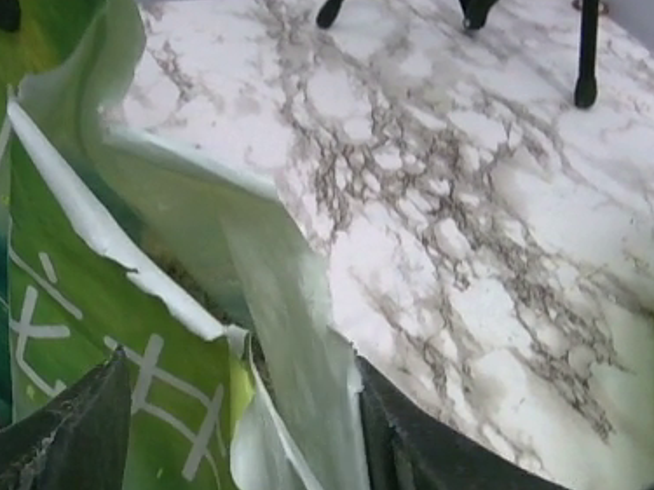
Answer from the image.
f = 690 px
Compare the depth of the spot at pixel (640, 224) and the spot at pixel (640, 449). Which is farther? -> The spot at pixel (640, 224) sits farther back.
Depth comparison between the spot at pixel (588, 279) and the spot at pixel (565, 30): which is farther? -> The spot at pixel (565, 30) lies farther out.
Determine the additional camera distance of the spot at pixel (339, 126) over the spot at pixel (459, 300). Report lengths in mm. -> The gap is 125 millimetres.
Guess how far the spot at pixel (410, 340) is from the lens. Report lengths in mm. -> Roughly 412 millimetres.
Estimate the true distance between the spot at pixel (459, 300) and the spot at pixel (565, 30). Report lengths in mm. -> The distance is about 431 millimetres.
